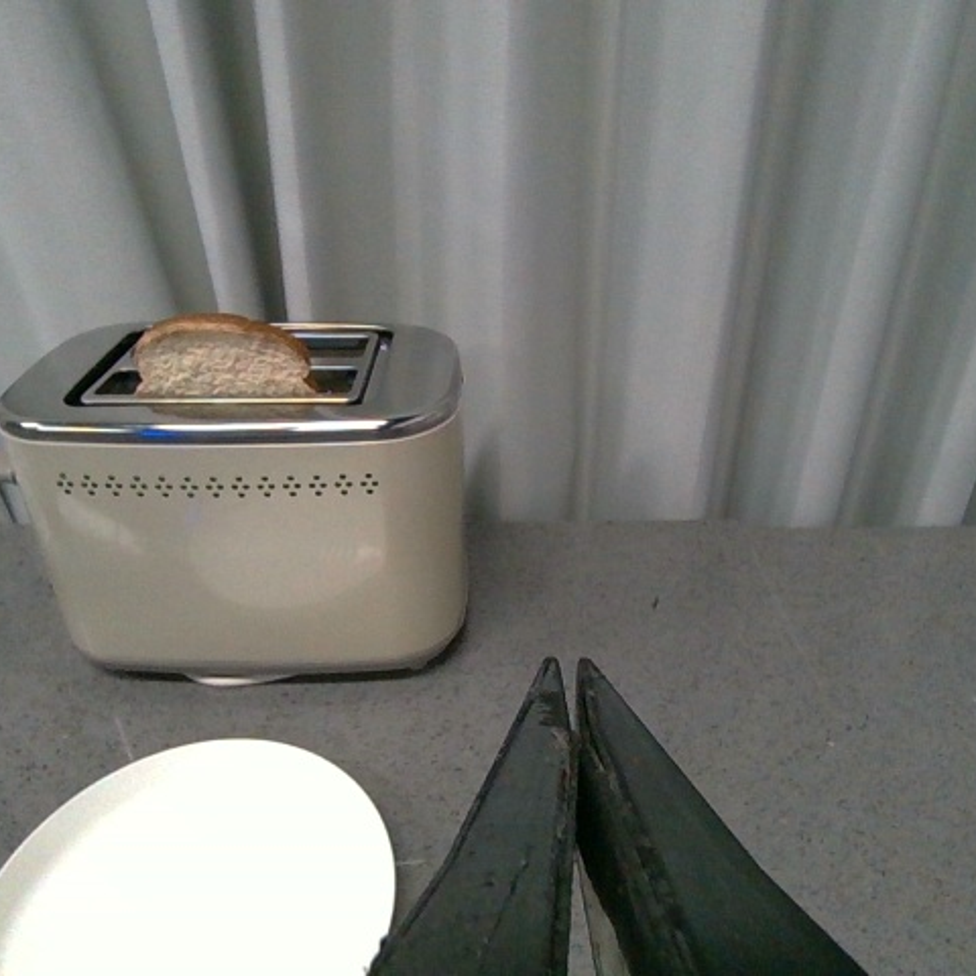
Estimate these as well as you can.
[request] If the toaster were slid straight up to the top edge of the photo, would it still be in the left half?
[reply] Yes.
[request] If the frame stays fixed, which way must the picture move to put the toaster in the centre, left or right?
[reply] Right.
